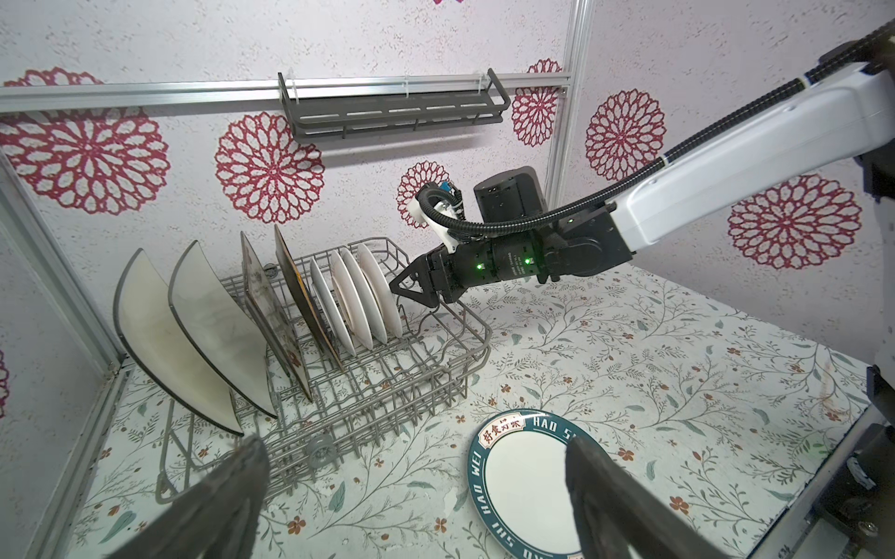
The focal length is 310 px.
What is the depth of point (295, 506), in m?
0.375
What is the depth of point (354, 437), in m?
0.437
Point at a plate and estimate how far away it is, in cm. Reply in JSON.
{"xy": [371, 269], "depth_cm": 53.2}
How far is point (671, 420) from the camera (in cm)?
44.4
